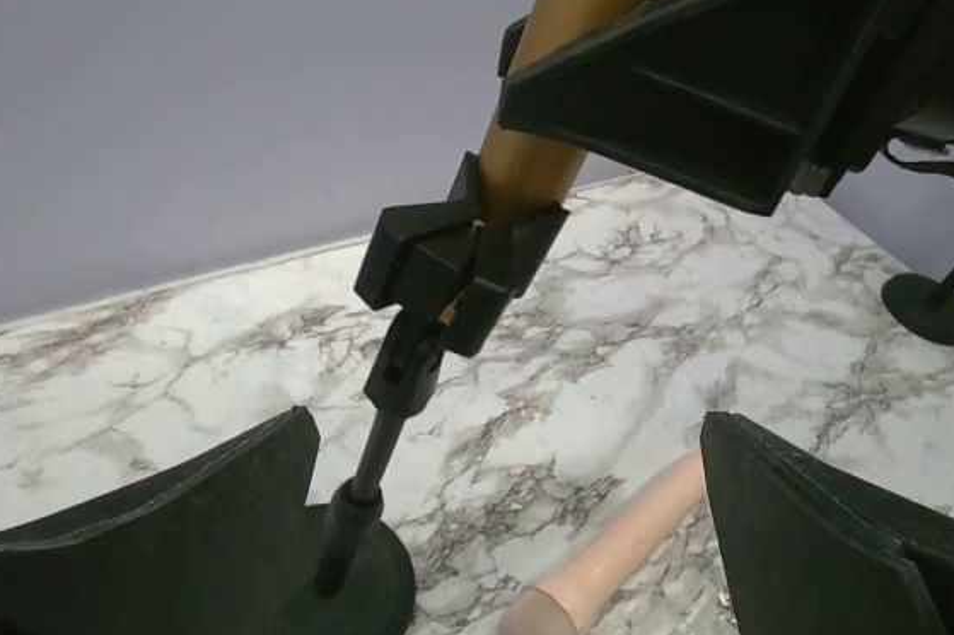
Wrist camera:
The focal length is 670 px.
Tool tip moves 3 cm along its heading. Still short of the pink microphone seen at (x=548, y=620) afterwards?
Yes.
Is the pink microphone located on the left relative to the gripper in this image?
No.
